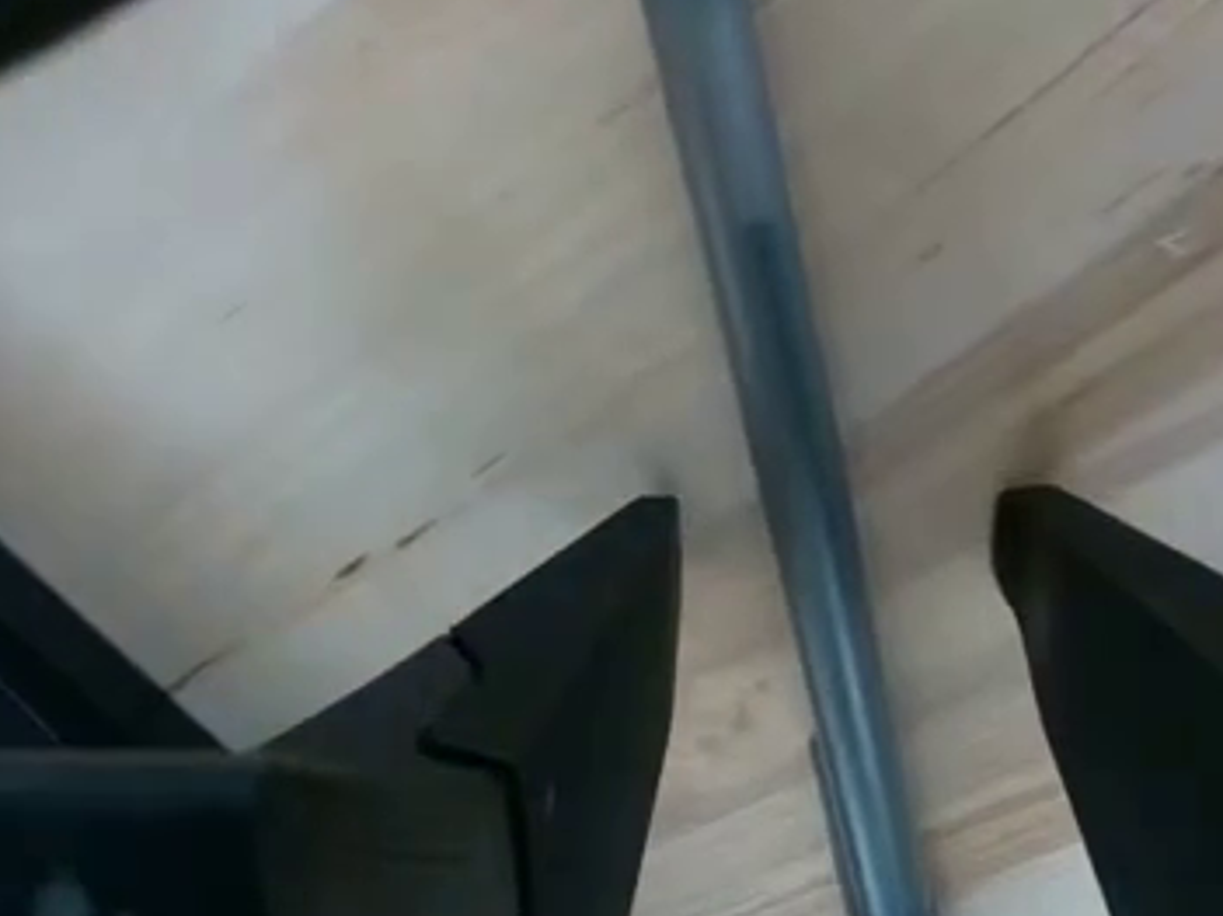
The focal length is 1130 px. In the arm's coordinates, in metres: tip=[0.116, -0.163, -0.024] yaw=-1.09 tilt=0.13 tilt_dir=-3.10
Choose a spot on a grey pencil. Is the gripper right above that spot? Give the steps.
Grey pencil: at (754, 343)
Going straight down, the gripper lands at: (861, 549)
Error right in the picture: about -0.010 m
Error up in the picture: about 0.026 m
Picture right, in the arm's axes = (cos(yaw), sin(yaw)) = (cos(-1.09), sin(-1.09)) = (0.462, -0.887)
Picture up, in the arm's axes = (-sin(yaw), cos(yaw)) = (0.887, 0.462)
Move = error right * picture right + error up * picture up = -0.010 * (0.462, -0.887) + 0.026 * (0.887, 0.462) = (0.018, 0.021) m
New position = tip + move = (0.116, -0.163) + (0.018, 0.021) = (0.134, -0.142) m
Length of the move = sqrt(0.018^2 + 0.021^2) = 0.028 m
Lined up (within 0.02 m)? 0.028 >= 0.02, so no
